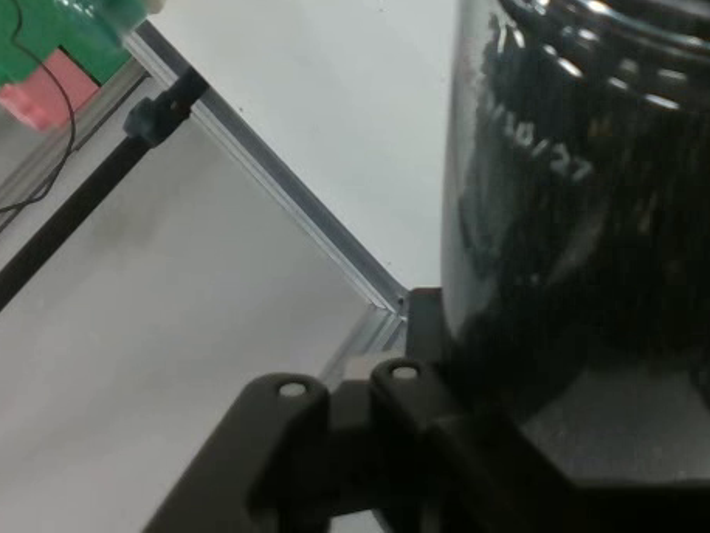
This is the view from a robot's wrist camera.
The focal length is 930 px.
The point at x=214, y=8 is 0.0 inches above the table.
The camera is 8.7 inches above the table.
